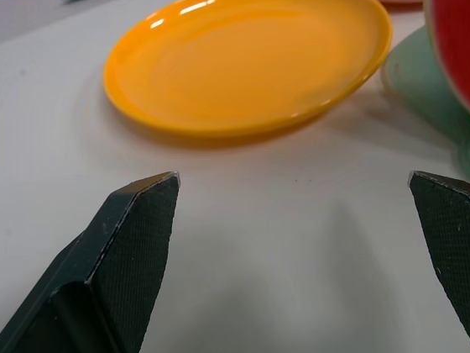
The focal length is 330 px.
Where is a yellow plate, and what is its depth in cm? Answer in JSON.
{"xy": [252, 56], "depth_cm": 25.1}
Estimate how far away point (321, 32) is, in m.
0.26
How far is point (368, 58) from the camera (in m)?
0.21
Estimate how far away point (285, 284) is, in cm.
12.6
